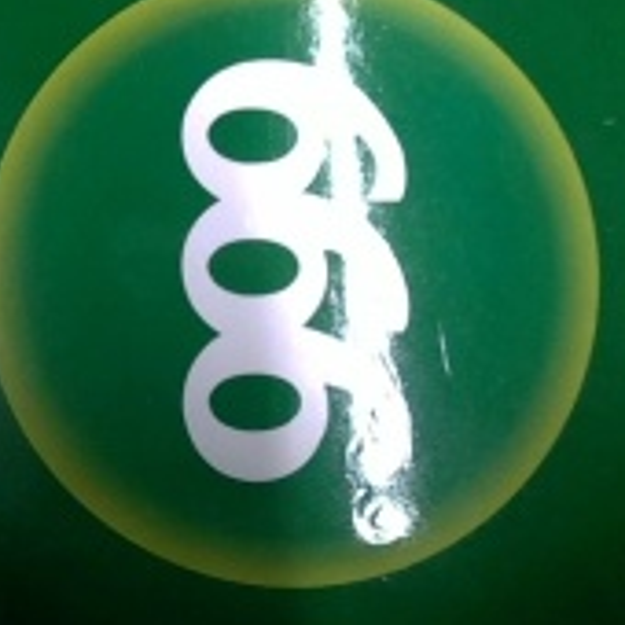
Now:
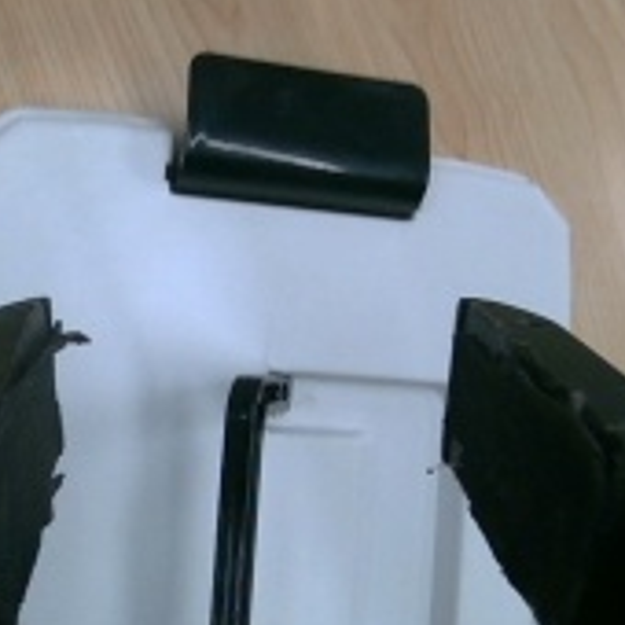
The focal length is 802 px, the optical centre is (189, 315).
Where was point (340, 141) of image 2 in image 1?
out of view
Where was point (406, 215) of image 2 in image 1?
out of view
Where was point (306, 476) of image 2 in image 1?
out of view
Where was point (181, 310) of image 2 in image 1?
out of view
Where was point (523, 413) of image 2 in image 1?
on the gripper
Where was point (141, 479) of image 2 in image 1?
out of view
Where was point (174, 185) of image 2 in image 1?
out of view
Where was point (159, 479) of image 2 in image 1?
out of view
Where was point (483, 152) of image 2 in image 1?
out of view
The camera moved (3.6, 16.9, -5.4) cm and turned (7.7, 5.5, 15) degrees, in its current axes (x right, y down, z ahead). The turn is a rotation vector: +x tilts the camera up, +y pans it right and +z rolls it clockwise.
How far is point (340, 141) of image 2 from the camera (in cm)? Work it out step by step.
In image 1: out of view, so can't triangulate
Depth ≈ 20.5 cm
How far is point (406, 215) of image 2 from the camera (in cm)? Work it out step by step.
In image 1: out of view, so can't triangulate
Depth ≈ 21.7 cm
